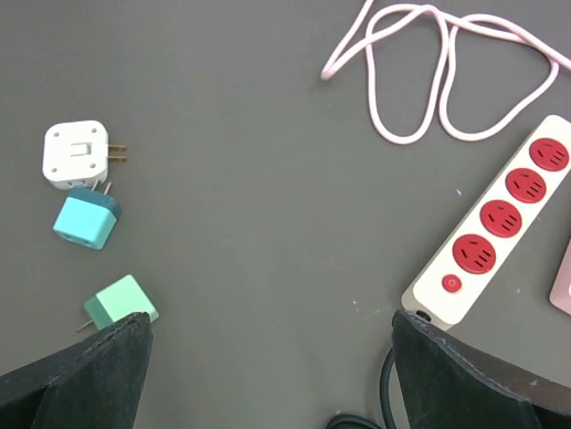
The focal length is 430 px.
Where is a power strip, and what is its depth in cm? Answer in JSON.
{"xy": [466, 262], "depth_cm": 35.7}
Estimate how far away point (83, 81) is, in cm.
45.8
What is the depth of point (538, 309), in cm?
37.6
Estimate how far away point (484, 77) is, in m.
0.469
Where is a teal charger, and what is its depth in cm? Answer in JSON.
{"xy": [91, 212], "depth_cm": 37.3}
